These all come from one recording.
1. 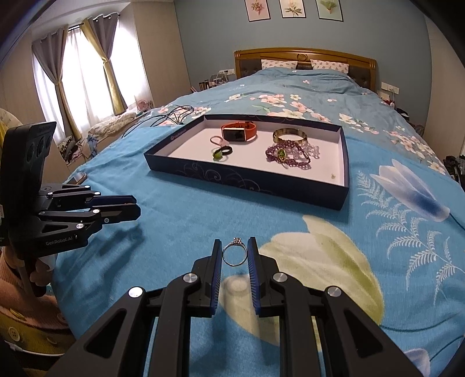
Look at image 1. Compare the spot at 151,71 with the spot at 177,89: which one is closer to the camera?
The spot at 151,71, by the look of it.
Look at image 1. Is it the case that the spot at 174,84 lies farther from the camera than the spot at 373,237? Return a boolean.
True
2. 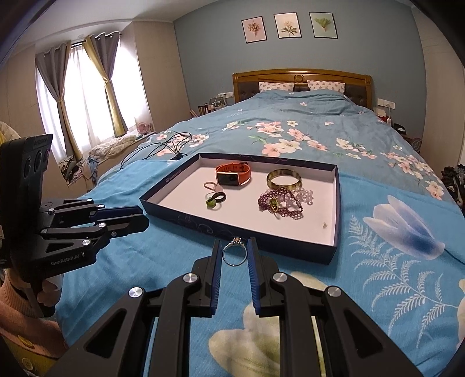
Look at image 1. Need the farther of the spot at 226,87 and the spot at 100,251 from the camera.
I'd go with the spot at 226,87.
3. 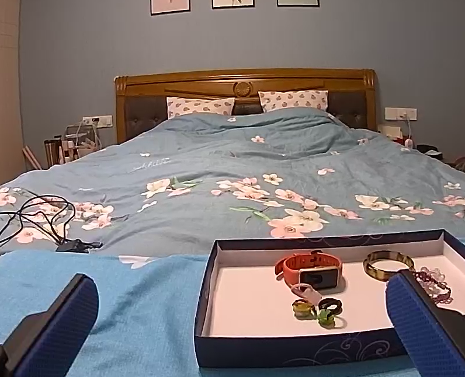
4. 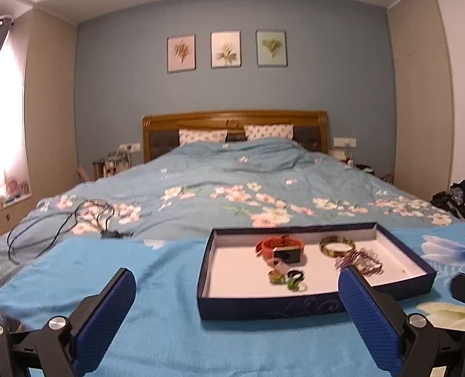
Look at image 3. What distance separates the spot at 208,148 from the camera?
Around 1.55m.
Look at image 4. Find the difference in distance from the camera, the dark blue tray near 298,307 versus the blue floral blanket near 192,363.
0.05m, approximately.
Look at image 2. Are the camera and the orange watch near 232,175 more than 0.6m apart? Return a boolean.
False
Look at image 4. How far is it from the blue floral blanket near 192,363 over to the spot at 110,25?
Looks like 3.18m.
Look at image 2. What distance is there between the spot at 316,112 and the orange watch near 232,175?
I get 1.31m.
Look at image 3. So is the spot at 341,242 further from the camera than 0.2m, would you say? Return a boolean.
True
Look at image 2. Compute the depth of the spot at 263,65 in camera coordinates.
That's 1.80m.
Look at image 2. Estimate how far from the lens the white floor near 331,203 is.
Depth: 0.24m.
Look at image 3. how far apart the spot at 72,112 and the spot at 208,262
Estimated: 2.58m.
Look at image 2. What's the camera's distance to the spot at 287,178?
It's about 0.31m away.
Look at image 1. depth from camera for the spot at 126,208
About 0.16m from the camera.
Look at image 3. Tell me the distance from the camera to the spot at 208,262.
Roughly 0.37m from the viewpoint.
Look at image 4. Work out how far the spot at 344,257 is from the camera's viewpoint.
Roughly 0.34m from the viewpoint.
